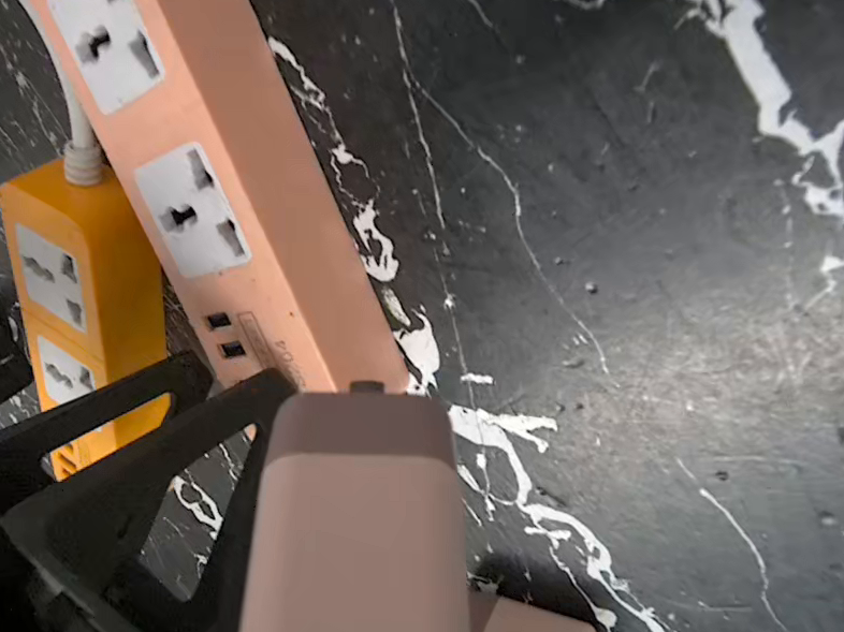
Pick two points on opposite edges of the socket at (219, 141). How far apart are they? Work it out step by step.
Physical size ≈ 4.9 cm
Opposite edges: (134, 179), (294, 109)
Size in pixels = √((294 − 134)² + (179 − 109)²) = 175 px
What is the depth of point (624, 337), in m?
0.18
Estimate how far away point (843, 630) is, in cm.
18.1
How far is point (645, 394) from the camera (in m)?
0.18
